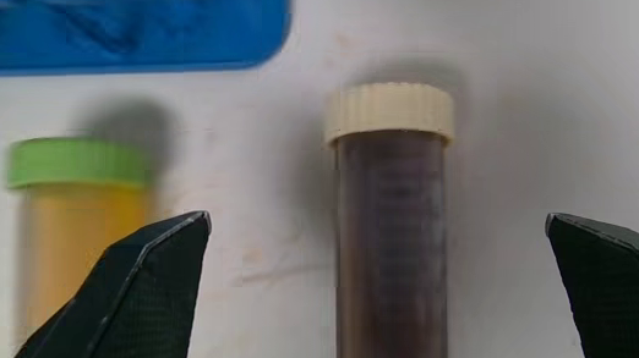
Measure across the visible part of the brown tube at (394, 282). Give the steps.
Actual size ≈ 2.7 cm
Edge pixels: (336, 282), (446, 282)
Size in the image = 446 - 336 = 110 px
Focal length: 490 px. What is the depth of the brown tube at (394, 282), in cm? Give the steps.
Distance = focal length × actual size / size in the image = 490 × 2.7 / 110 = 12.0 cm
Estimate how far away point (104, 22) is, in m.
0.139
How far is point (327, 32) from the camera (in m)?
0.146
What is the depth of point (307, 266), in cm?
13.8
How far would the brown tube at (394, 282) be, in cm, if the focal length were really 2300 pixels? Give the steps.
Distance = focal length × actual size / size in the image = 2300 × 2.7 / 110 = 56.5 cm
